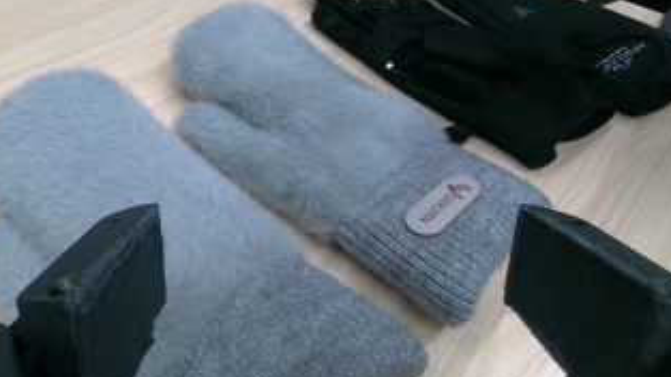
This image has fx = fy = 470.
Q: which of the black glove at (631,63) and the small pale label at (434,213) does the camera see from farther away
A: black glove
Q: the small pale label at (434,213) how wide
Give it in inches. Just the number.
A: 0.6
